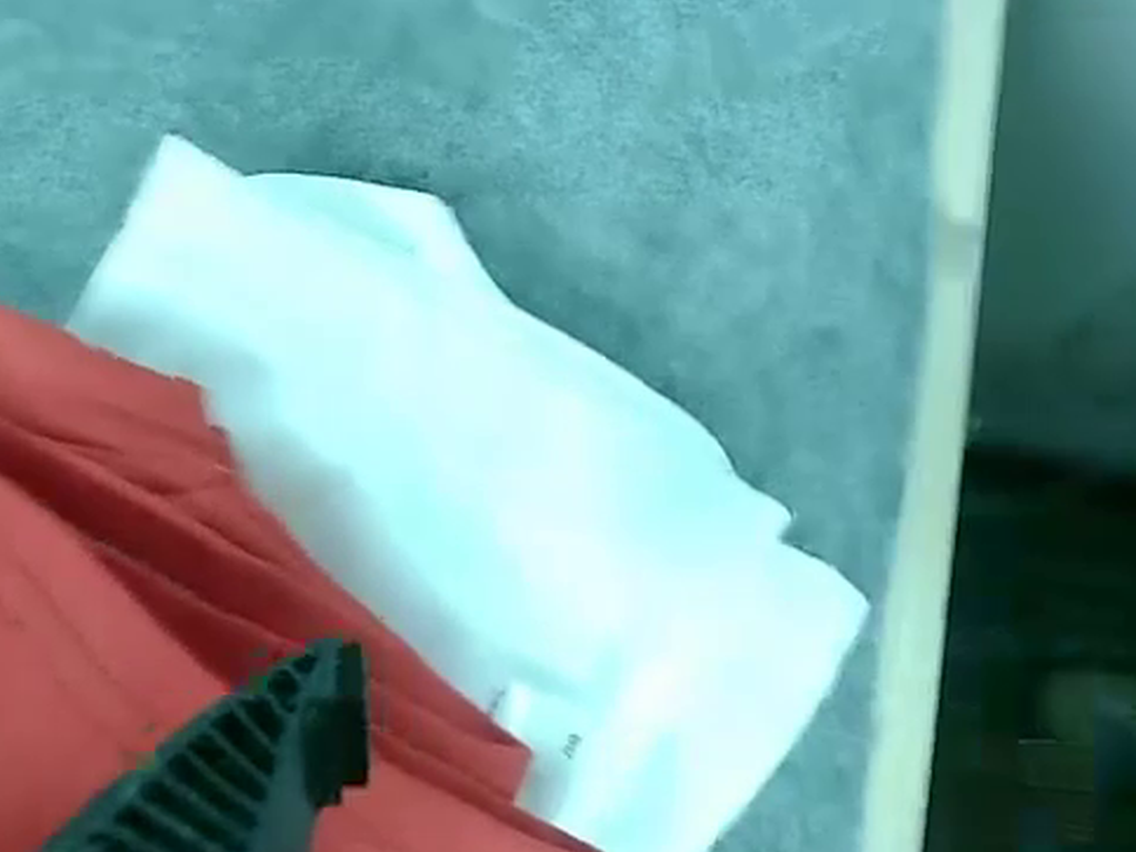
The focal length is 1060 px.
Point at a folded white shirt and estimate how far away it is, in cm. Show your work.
Pixel: (479, 522)
Edges: (255, 173), (734, 823)
Size in pixels = √((734 - 255)² + (823 - 173)²) = 807 px
Physical size ≈ 14.7 cm
Distance from the camera = focal length · physical size / size in pixels = 1060 · 14.7 / 807 = 19.3 cm
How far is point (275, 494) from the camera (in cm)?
18.3
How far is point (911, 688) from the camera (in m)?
0.187
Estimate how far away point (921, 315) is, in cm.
18.8
